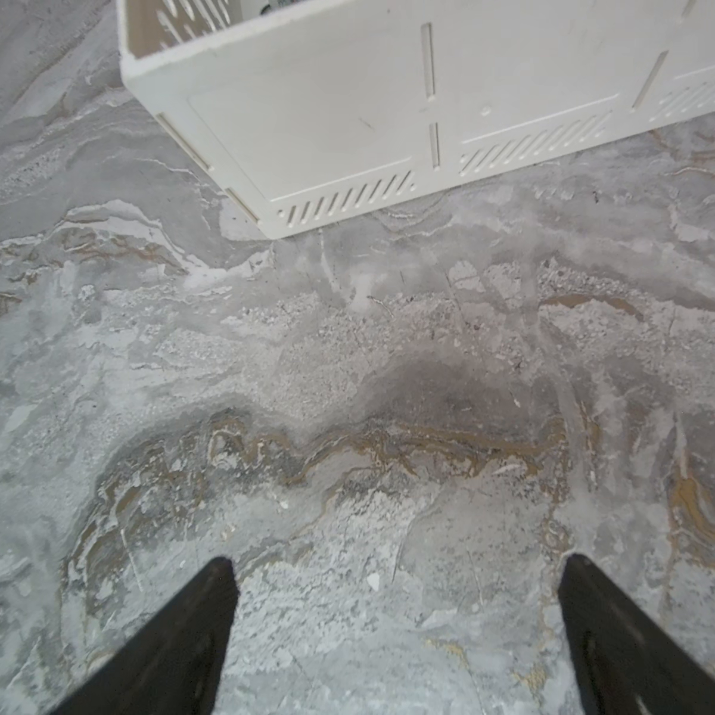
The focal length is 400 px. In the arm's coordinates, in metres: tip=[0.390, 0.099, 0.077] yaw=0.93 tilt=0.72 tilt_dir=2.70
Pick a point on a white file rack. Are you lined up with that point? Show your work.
White file rack: at (347, 124)
Going straight down, the gripper lands at: (431, 531)
Error right in the image ~ -0.022 m
Error up in the image ~ 0.128 m
Image right, in the arm's axes = (cos(yaw), sin(yaw)) = (cos(0.93), sin(0.93)) = (0.598, 0.802)
Image up, in the arm's axes = (-sin(yaw), cos(yaw)) = (-0.802, 0.598)
Move = error right * image right + error up * image up = -0.022 * (0.598, 0.802) + 0.128 * (-0.802, 0.598) = (-0.116, 0.059) m
New position = tip + move = (0.390, 0.099) + (-0.116, 0.059) = (0.274, 0.158) m
Length of the move = sqrt((-0.116)**2 + 0.059**2) = 0.130 m
Lined up (within 0.02 m)? 0.130 >= 0.02, so no
